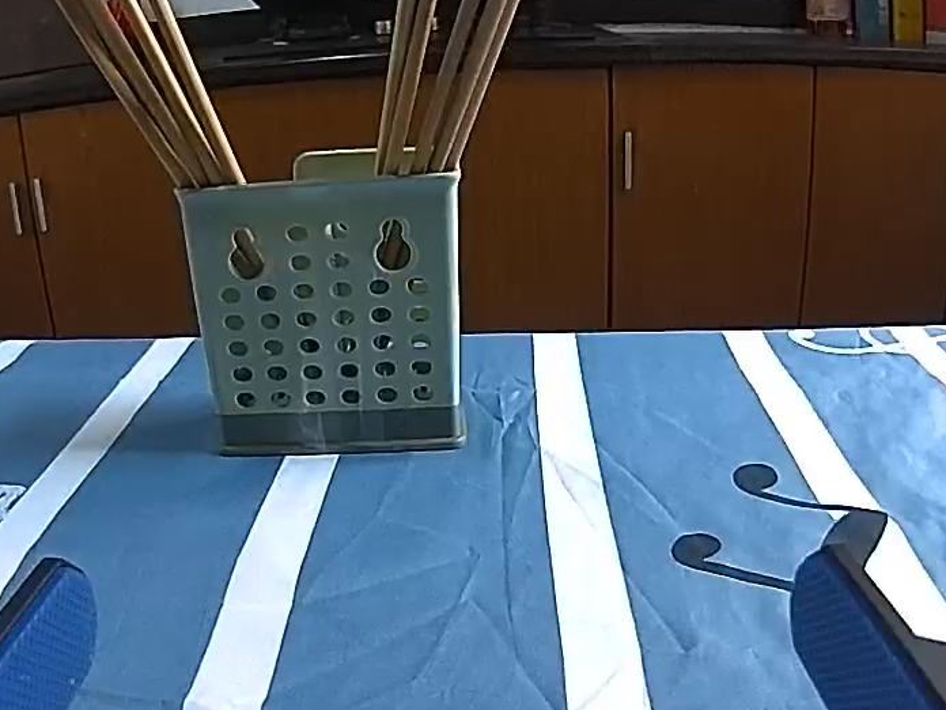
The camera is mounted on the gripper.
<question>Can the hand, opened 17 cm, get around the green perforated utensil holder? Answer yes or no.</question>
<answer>Yes</answer>
